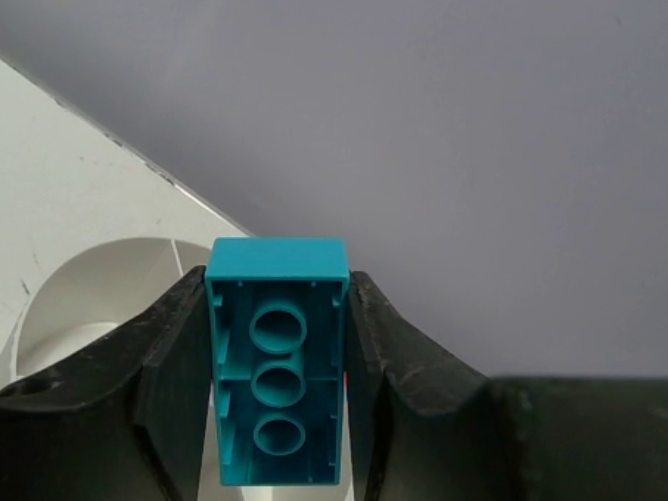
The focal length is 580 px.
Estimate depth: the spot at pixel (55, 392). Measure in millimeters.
It's roughly 69 mm from the lens.
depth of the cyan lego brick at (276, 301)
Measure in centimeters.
Estimated at 13.2 cm.
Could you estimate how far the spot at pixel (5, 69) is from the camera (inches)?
About 16.8 in from the camera.
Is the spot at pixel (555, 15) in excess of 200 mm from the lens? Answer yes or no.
yes
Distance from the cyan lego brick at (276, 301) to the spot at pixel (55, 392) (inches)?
It comes to 2.6 in.
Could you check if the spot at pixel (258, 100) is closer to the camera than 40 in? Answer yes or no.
yes
